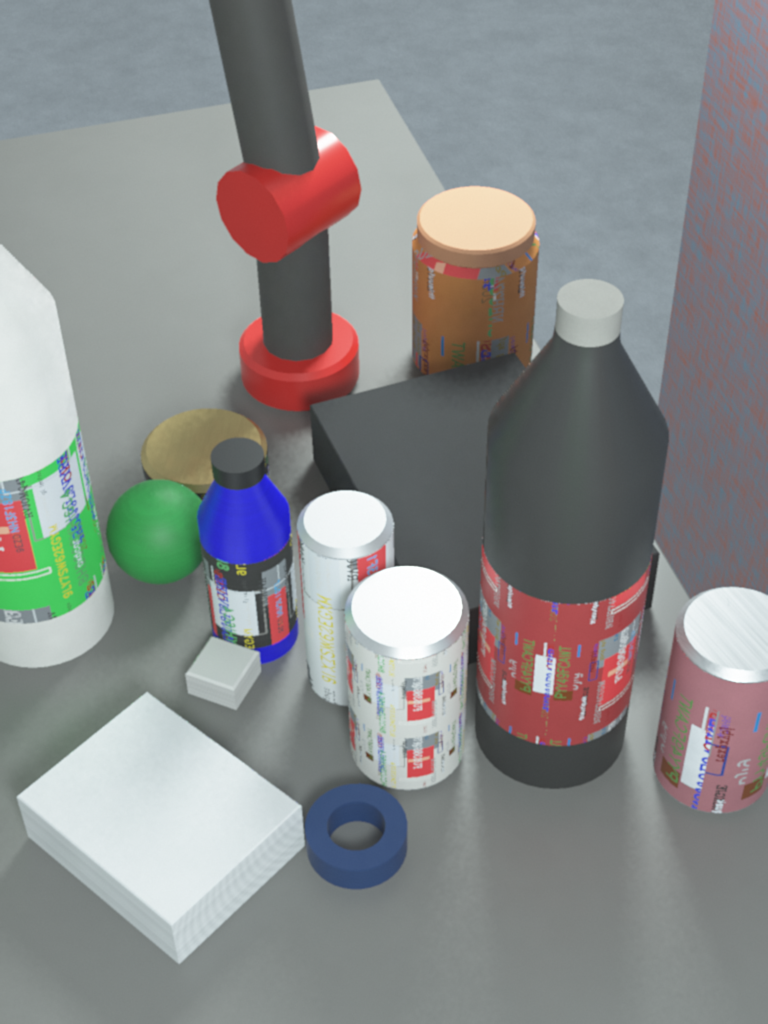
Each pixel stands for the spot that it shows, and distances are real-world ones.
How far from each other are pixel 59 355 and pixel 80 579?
0.506 ft

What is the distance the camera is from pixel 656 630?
0.983m

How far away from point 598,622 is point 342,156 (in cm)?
40.4

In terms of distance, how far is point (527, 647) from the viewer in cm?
82.1

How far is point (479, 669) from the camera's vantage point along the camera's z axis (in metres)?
0.880

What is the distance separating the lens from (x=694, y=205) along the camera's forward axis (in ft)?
5.537

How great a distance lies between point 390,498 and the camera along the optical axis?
99.8cm

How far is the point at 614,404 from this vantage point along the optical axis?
0.727m

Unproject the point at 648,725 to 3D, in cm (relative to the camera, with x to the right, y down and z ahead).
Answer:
(15.6, 12.6, 92.9)

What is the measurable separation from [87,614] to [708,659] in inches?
14.93

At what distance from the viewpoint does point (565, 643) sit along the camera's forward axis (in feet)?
2.658

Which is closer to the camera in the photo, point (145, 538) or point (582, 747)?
point (582, 747)

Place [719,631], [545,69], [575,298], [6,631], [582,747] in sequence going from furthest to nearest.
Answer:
[545,69], [6,631], [582,747], [719,631], [575,298]

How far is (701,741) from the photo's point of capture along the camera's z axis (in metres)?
0.841

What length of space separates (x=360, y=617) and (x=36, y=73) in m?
2.718

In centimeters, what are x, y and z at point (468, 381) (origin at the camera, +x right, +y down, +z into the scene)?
(5.8, -8.9, 108.1)

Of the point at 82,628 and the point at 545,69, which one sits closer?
the point at 82,628
